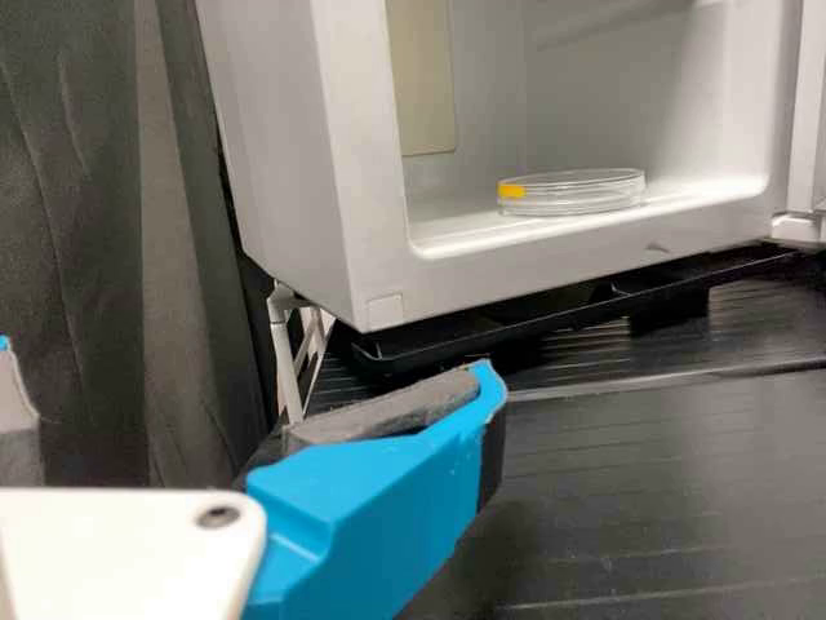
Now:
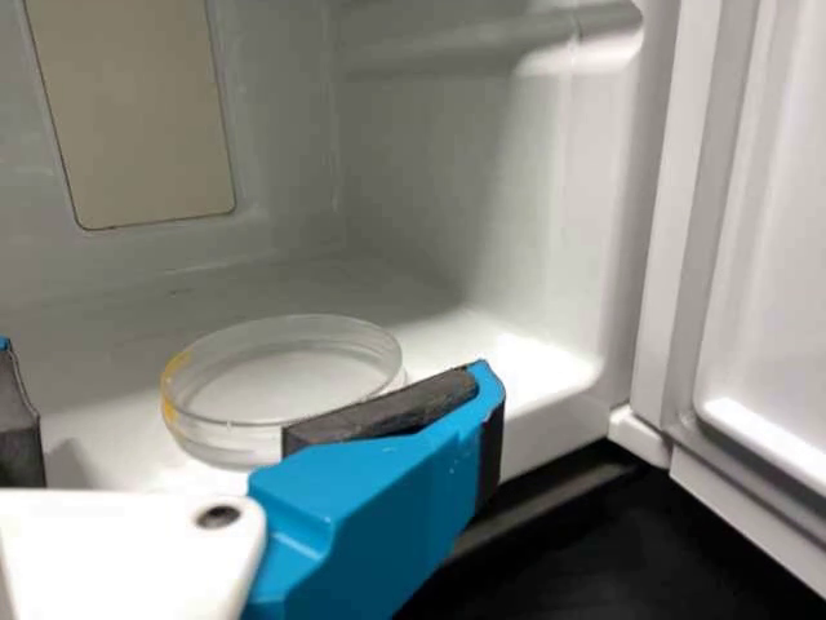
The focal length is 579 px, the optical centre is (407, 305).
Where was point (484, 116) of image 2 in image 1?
[667, 41]
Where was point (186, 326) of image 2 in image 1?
[451, 207]
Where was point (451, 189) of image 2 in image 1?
[636, 100]
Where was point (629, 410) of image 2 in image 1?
[786, 215]
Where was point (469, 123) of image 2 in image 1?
[654, 49]
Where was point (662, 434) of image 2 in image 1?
[813, 215]
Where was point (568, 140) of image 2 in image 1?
[737, 36]
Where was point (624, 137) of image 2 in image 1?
[776, 25]
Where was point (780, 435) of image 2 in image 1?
out of view
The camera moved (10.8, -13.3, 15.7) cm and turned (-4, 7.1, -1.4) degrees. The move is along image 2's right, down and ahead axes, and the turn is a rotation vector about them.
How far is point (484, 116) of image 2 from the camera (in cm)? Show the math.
In image 1: (667, 41)
Lens distortion: small
With the camera's turn undone = (667, 41) rotated by (4, -7.1, 1.4) degrees = (599, 10)
Shift in x = 599 - 484 = 115 px
Pixels from centre = 599 - 407 = 192 px
Depth = (focal length * move right - pixels from centre * move ahead) / shift = (579 * 10.8 - 192 * 15.7) / 115 = (6253.2 - 3014.4) / 115 = 3238.8 / 115 = 28.2 cm
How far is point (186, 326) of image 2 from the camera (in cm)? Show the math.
In image 1: (451, 207)
Lens distortion: small
With the camera's turn undone = (451, 207) rotated by (4, -7.1, 1.4) degrees = (382, 165)
Shift in x = 382 - 186 = 196 px
Pixels from centre = 382 - 407 = -25 px
Depth = (focal length * move right - pixels from centre * move ahead) / shift = (579 * 10.8 - (-25) * 15.7) / 196 = (6253.2 - (-392.5)) / 196 = 6645.7 / 196 = 33.9 cm
